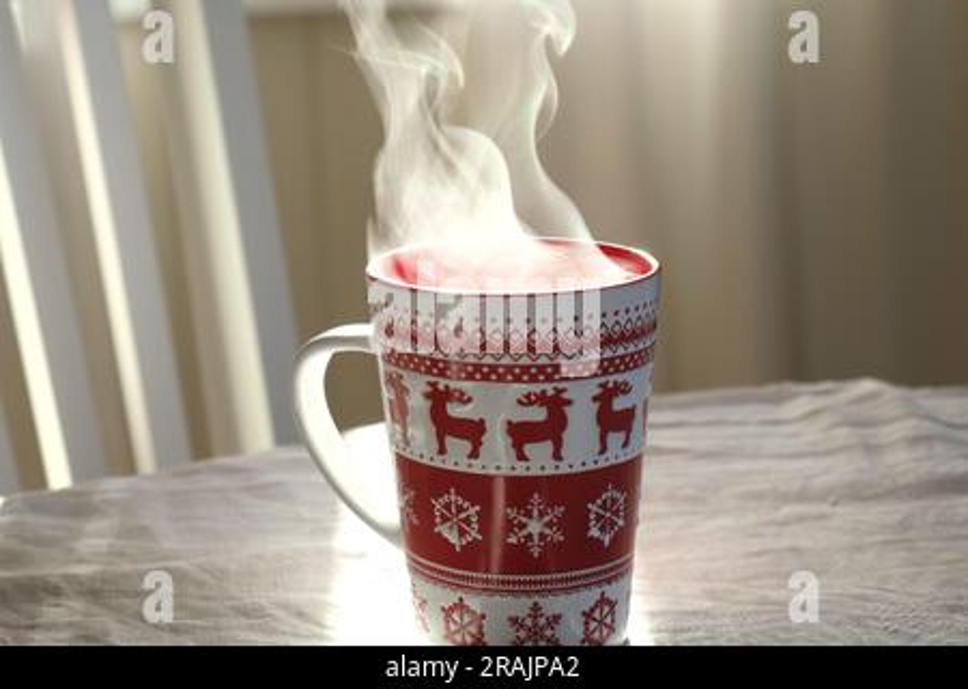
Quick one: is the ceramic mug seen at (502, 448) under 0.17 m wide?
yep
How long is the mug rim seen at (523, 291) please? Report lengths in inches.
3.6 in
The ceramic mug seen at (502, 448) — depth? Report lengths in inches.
23.7 in
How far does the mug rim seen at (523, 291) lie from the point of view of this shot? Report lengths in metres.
0.602 m
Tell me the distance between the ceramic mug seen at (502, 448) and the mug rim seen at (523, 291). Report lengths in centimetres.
4.6 cm
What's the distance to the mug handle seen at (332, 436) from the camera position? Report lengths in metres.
0.670 m
